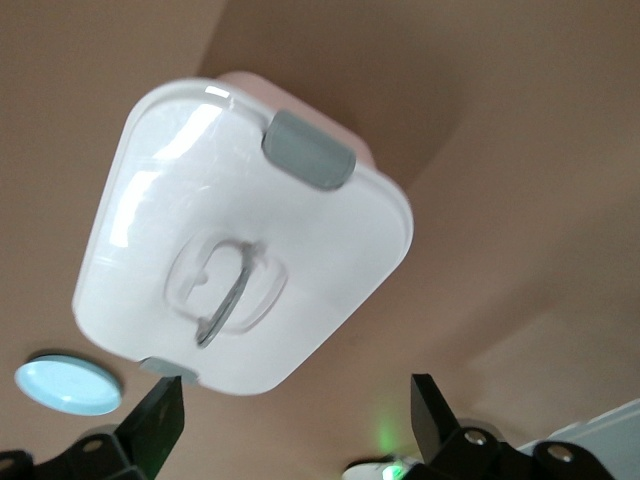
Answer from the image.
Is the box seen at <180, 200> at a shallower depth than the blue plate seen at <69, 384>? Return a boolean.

True

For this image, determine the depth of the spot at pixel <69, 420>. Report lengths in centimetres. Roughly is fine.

85

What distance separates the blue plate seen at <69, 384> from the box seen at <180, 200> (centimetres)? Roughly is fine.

66

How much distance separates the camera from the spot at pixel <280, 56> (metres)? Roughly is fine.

0.38

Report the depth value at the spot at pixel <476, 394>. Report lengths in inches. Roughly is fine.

28

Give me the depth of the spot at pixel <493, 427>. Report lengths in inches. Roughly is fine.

31

